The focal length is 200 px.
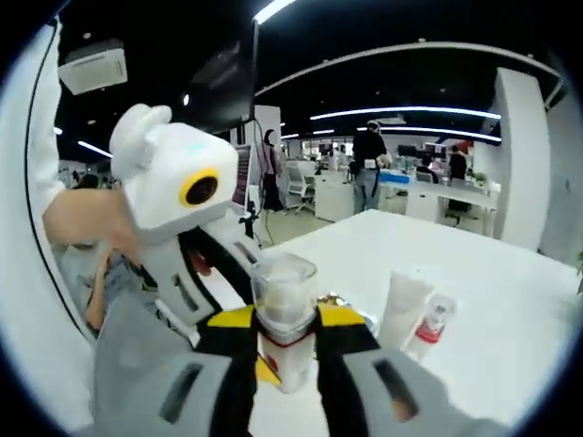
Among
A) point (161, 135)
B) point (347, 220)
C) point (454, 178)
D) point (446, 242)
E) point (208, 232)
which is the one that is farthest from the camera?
point (454, 178)

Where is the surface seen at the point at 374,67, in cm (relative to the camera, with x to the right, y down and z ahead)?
(142.2, -256.9, 240.7)

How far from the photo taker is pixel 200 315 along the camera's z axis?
102mm

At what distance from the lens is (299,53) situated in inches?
87.31

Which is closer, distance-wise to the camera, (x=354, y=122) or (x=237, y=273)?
(x=237, y=273)

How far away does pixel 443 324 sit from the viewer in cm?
16.2

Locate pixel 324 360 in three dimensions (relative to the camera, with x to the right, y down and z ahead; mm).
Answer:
(14, 57, 64)

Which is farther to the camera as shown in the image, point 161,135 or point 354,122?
point 354,122

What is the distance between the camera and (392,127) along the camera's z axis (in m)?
4.88

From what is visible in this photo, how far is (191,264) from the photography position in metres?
0.12

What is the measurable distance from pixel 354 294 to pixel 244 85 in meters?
0.61

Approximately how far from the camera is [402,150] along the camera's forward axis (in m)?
4.22

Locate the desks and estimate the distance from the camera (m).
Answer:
(441,196), 1.833 m

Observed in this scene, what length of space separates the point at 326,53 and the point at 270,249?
118.61 inches

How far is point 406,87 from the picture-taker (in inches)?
108.75

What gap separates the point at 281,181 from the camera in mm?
3703

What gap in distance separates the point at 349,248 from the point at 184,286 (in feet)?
2.15

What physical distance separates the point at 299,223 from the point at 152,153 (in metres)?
2.98
